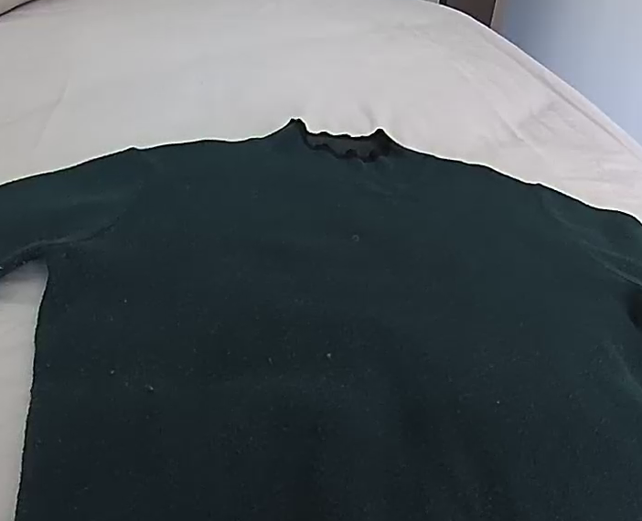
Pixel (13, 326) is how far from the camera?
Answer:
approx. 302mm
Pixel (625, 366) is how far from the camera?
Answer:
approx. 364mm
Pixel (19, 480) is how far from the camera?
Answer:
approx. 225mm
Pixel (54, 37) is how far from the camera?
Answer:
approx. 812mm
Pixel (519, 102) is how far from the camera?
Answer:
approx. 823mm
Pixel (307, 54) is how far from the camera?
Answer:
approx. 832mm
